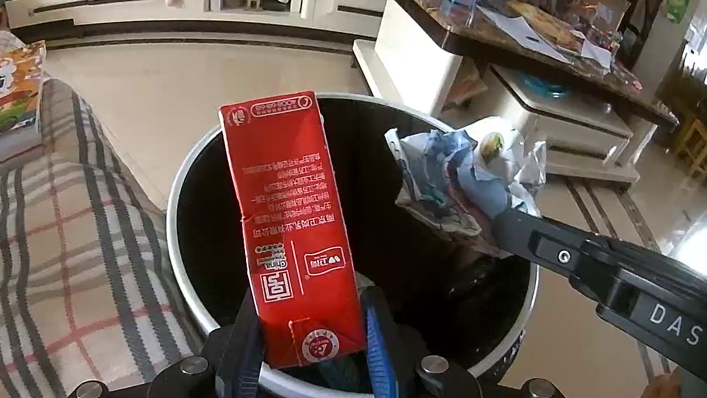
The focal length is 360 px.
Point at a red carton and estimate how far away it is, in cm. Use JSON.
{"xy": [301, 274], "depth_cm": 10.2}
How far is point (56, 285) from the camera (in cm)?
13.5
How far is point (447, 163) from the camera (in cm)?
16.5
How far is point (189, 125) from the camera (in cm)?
101.8
